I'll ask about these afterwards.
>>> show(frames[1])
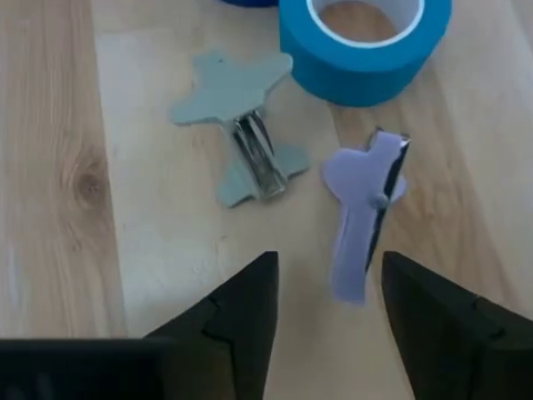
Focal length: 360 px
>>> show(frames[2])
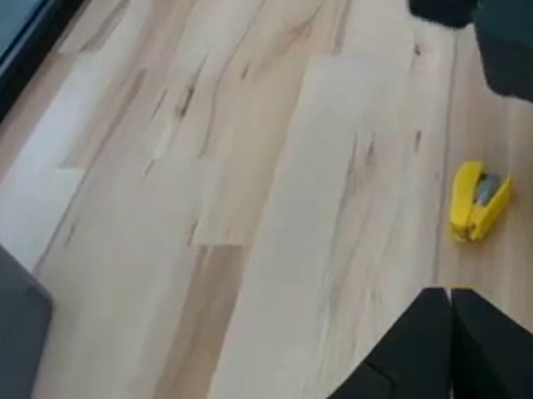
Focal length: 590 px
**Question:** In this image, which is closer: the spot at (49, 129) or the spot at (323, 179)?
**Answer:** The spot at (323, 179)

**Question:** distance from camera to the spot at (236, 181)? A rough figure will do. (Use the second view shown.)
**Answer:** 358 mm

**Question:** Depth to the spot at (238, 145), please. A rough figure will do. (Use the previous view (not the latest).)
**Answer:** 130 mm

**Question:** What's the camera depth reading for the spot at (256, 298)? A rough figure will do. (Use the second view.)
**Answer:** 304 mm

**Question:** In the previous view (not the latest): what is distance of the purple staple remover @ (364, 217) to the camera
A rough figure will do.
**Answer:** 100 mm

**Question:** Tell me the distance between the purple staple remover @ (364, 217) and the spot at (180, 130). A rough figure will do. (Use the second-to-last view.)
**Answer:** 82 mm

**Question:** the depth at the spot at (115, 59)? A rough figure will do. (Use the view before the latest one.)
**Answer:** 152 mm

